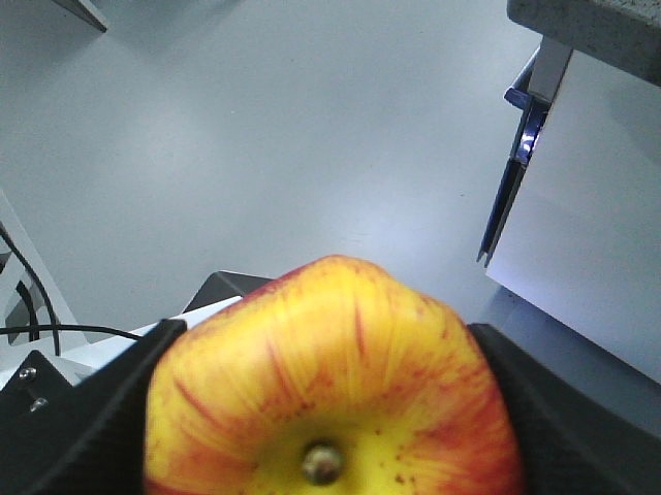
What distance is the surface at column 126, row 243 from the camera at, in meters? Approximately 1.283 m.
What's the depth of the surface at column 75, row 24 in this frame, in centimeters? Looks like 153.4 cm.
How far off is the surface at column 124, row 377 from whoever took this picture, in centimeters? The surface at column 124, row 377 sits about 9.0 cm away.
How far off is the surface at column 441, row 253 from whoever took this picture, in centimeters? Its depth is about 110.8 cm.
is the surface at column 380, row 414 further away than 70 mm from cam Yep
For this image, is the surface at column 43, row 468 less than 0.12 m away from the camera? Yep
